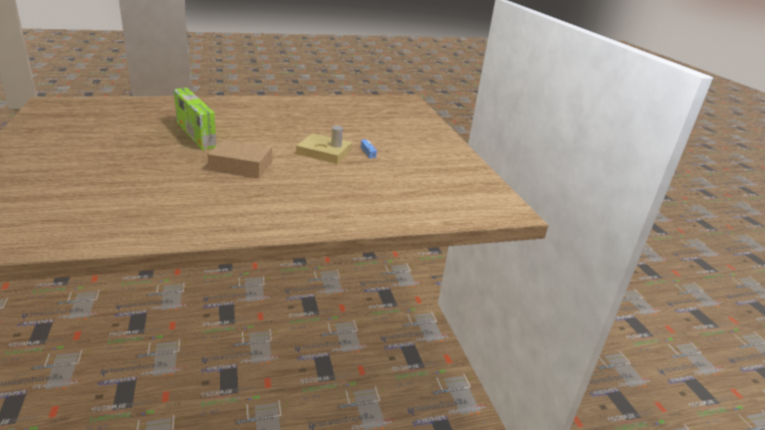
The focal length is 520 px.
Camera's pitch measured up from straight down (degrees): 59°
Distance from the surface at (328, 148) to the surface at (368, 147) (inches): 3.3 inches
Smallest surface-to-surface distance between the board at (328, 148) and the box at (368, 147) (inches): 0.9 inches
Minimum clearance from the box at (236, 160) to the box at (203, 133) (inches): 1.5 inches
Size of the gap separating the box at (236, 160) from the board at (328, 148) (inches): 2.4 inches
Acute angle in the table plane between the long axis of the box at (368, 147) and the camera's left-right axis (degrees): 69°
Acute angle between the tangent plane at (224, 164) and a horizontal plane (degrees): 90°
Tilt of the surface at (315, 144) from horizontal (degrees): 5°
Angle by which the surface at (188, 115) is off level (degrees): 90°
